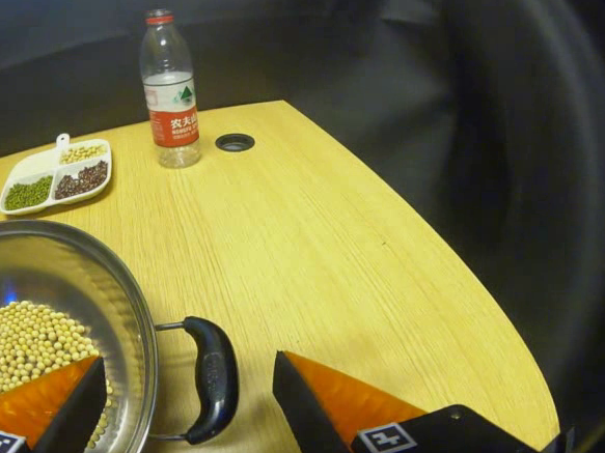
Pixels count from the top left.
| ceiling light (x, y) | not in view |
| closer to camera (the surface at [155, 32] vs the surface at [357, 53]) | the surface at [155, 32] |
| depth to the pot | 7.6 inches |
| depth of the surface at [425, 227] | 13.1 inches |
